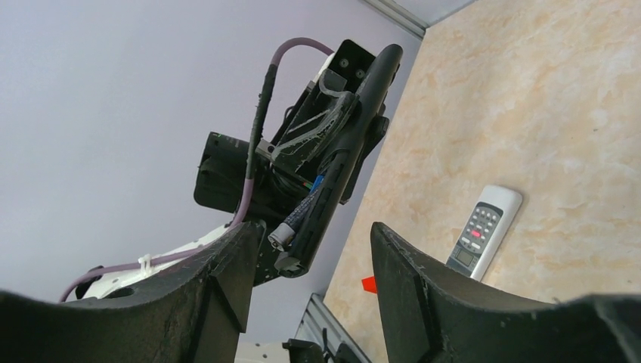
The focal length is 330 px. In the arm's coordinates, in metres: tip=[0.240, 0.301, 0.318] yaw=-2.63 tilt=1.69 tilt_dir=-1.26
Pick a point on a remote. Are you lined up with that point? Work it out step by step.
Remote: at (497, 206)
Spot straight below the gripper: (312, 228)
Offset right in the picture: about -0.023 m, ignoring height (the point only appears right of the landing spot because of the viewpoint)
Offset up in the picture: about 0.203 m
Picture right, in the arm's axes = (cos(yaw), sin(yaw)) = (cos(-2.63), sin(-2.63)) = (-0.872, -0.490)
Picture up, in the arm's axes = (-sin(yaw), cos(yaw)) = (0.490, -0.872)
Move = offset right * picture right + offset up * picture up = -0.023 * (-0.872, -0.490) + 0.203 * (0.490, -0.872) = (0.120, -0.166) m
New position = tip + move = (0.240, 0.301) + (0.120, -0.166) = (0.360, 0.135) m
Distance to move = sqrt(0.120^2 + (-0.166)^2) = 0.205 m
Lined up (within 0.02 m)? 0.205 >= 0.02, so no
